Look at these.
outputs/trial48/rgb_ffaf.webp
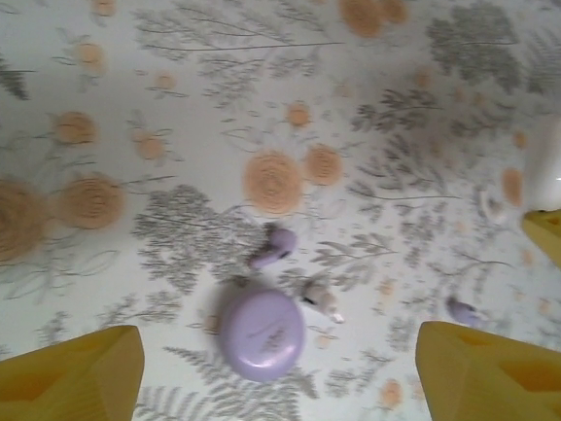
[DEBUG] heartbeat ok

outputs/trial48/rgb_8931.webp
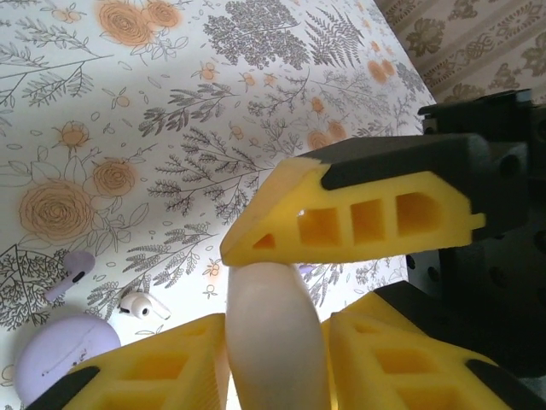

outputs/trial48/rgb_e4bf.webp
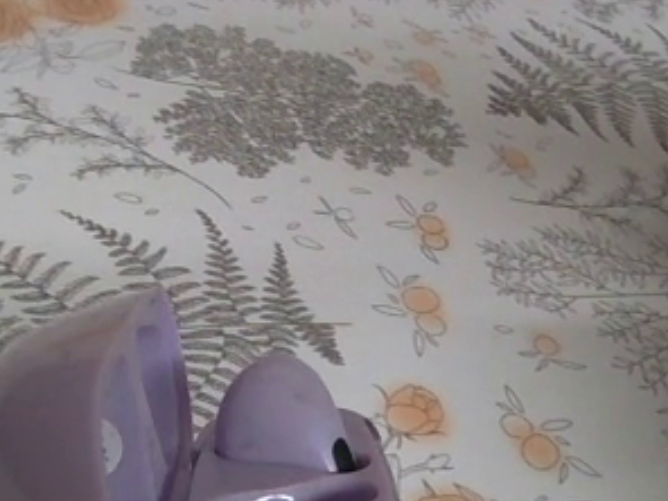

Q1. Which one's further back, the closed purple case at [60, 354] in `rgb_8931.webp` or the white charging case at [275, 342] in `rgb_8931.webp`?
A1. The closed purple case is deeper.

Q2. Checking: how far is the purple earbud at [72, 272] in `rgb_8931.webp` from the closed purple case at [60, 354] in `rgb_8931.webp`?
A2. Just about 4.5 centimetres.

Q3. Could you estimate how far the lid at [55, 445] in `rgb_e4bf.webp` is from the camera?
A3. It's 6.4 centimetres away.

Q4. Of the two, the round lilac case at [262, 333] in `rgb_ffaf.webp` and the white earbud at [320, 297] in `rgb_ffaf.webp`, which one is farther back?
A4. The white earbud is the farther one.

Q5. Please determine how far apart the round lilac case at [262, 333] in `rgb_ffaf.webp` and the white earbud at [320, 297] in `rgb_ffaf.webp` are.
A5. About 4.7 centimetres, straight-line.

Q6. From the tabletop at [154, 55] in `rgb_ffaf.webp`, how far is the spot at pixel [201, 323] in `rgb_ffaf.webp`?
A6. Best guess: 15.6 centimetres.

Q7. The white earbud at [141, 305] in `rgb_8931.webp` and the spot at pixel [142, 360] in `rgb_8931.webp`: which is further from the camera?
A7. The white earbud at [141, 305] in `rgb_8931.webp` sits farther back.

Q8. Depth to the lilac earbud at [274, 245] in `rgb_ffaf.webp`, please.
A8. Looks like 22.9 centimetres.

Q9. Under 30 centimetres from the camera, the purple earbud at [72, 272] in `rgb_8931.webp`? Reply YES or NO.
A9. YES.

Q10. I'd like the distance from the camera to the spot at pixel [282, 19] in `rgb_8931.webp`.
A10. 41.1 centimetres from the camera.

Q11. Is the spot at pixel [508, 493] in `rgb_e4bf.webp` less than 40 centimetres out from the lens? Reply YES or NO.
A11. YES.

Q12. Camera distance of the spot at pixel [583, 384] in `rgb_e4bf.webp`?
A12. The depth is 28.1 centimetres.

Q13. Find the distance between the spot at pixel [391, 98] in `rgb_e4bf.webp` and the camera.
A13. The spot at pixel [391, 98] in `rgb_e4bf.webp` sits about 36.3 centimetres away.

